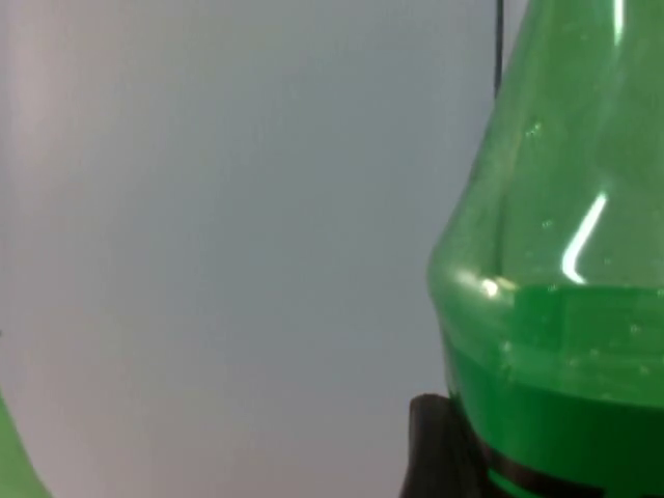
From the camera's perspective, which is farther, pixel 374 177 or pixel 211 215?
pixel 211 215

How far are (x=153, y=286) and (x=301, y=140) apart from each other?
0.132m

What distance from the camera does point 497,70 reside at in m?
0.307

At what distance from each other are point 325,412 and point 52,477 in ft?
0.704

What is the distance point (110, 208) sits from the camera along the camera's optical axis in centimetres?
40.2

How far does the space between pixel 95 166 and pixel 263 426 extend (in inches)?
7.69

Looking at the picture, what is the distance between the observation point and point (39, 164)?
424 mm

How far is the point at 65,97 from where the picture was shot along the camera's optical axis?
1.353 ft

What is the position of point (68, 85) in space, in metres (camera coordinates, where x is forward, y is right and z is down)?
(0.411, -0.169, -0.117)

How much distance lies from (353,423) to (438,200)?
128mm

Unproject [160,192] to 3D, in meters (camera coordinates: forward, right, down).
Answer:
(0.387, -0.104, -0.046)

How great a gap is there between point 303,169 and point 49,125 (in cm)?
18.8

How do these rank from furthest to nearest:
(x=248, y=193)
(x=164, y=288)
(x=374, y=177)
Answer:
1. (x=164, y=288)
2. (x=248, y=193)
3. (x=374, y=177)

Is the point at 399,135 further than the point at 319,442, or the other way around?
the point at 319,442

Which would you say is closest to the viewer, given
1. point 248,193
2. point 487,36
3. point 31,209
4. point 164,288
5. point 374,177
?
point 487,36

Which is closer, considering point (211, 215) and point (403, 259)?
point (403, 259)

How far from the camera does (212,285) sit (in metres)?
0.375

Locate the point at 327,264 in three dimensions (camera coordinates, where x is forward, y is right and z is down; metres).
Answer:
(0.344, -0.002, -0.002)

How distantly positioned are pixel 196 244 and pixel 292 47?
12.6cm

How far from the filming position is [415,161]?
0.322 m

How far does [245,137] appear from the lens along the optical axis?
362mm

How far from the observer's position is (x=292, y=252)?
0.353 metres

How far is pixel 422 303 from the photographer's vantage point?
324mm
